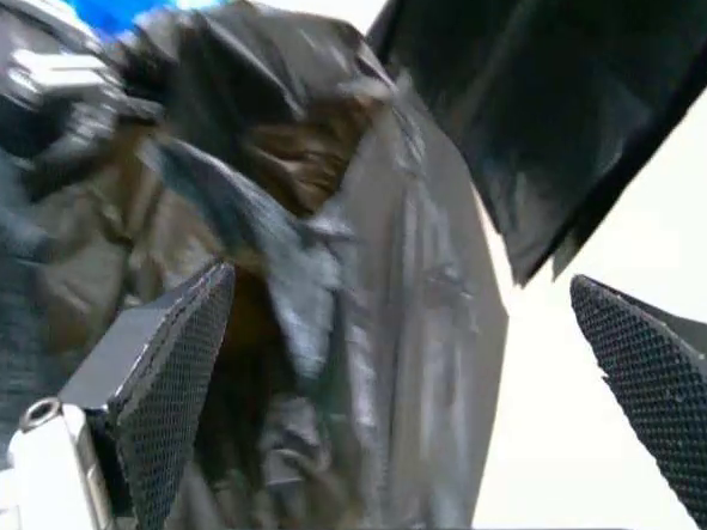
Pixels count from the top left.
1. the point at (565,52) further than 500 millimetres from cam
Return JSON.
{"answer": false}
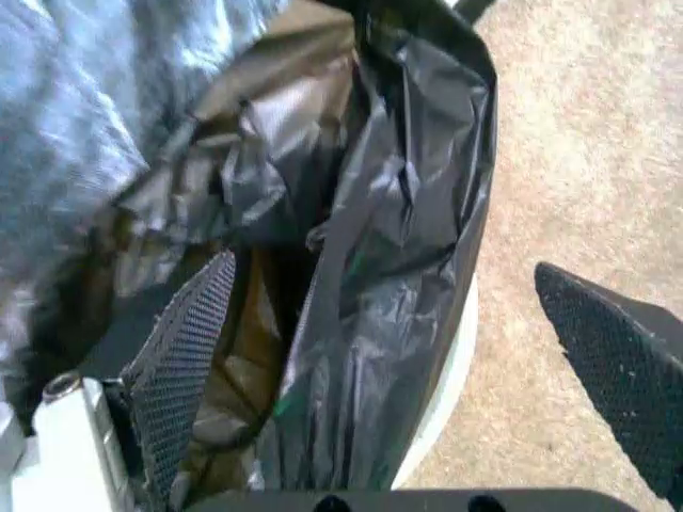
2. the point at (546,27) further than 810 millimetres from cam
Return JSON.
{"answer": false}
